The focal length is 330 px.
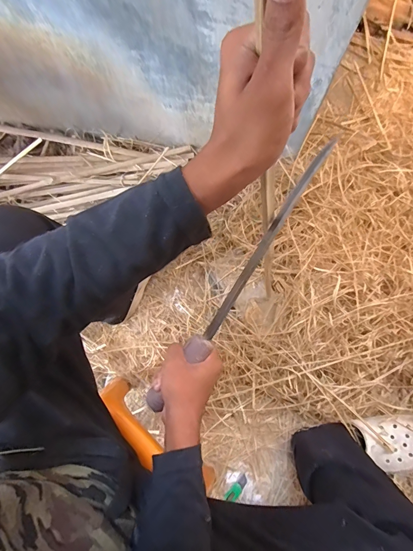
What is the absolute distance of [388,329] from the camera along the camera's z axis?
2.061ft

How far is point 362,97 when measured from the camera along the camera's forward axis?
1.01 m

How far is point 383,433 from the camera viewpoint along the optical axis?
650mm

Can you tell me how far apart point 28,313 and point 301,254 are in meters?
0.61

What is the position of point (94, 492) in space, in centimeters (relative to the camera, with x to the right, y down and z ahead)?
(-14.0, 27.1, 40.9)

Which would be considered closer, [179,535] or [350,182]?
[179,535]

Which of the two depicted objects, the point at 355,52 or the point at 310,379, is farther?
the point at 355,52

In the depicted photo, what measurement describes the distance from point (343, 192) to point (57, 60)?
2.374 ft

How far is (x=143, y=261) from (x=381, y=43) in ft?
4.17

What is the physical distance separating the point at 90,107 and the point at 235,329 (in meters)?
0.66

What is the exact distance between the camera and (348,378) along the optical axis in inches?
27.18

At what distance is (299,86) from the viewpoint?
219 mm

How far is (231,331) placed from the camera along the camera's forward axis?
2.484 ft

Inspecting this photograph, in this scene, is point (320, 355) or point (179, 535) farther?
point (320, 355)

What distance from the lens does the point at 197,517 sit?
1.069 ft

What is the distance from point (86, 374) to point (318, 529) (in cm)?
35.0

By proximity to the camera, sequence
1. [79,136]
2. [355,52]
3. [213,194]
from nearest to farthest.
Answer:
[213,194], [79,136], [355,52]

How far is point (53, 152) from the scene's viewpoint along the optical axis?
95.2 cm

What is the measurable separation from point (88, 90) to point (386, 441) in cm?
100.7

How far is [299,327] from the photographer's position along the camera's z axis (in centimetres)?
70.3

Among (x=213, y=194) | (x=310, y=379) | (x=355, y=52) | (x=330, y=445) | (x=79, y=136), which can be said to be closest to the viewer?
(x=213, y=194)

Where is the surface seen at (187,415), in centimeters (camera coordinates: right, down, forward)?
(-2.1, 16.0, 37.5)

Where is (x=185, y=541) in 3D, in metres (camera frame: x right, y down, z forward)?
(-0.020, 0.258, 0.317)
